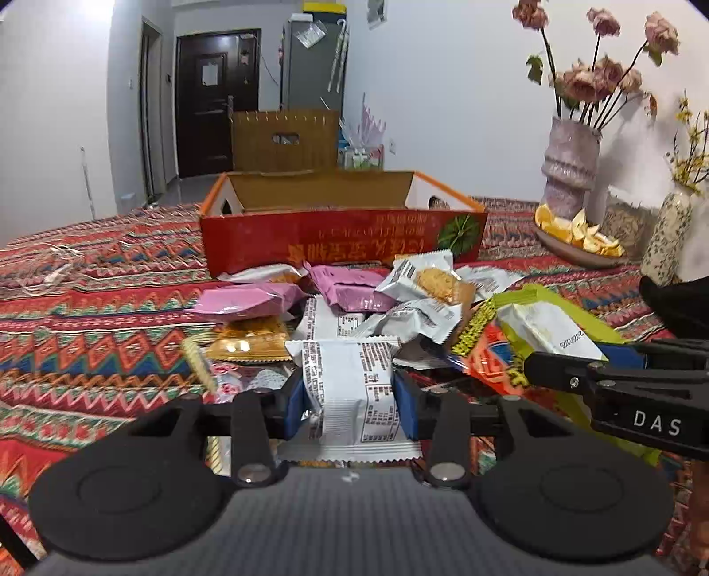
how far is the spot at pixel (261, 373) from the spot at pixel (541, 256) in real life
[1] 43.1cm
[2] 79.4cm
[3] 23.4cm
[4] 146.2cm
1
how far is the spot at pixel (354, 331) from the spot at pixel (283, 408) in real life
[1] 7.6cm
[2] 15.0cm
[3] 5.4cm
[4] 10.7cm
2
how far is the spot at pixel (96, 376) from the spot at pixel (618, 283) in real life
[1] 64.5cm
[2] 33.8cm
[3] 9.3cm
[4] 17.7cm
1
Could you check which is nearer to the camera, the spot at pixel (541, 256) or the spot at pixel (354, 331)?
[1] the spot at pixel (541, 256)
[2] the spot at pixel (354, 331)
2
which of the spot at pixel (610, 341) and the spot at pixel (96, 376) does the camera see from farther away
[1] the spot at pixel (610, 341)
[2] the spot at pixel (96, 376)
1
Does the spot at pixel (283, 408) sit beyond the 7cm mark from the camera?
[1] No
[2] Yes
2
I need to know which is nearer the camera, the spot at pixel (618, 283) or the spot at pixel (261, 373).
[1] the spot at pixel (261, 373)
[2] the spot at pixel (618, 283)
1
